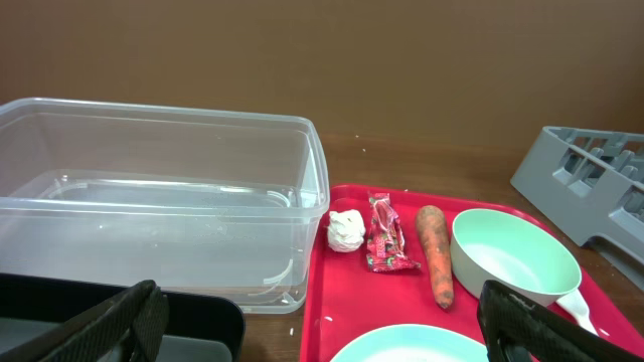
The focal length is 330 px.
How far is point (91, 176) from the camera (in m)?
0.39
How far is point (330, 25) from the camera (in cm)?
52.4
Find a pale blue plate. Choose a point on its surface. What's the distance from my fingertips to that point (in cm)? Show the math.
Where the fingertips would meet: at (319, 297), depth ~ 9.5 cm
Pale blue plate: at (400, 342), depth ~ 25.4 cm
Forward = object depth - fingertip depth = 25.4 - 9.5 = 15.9 cm
Right of the fingertips ~ 6.2 cm
Down from the fingertips ~ 9.2 cm
Distance = sqrt(forward**2 + right**2 + down**2) = sqrt(15.9**2 + 6.2**2 + 9.2**2) = 19.4 cm
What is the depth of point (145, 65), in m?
0.53
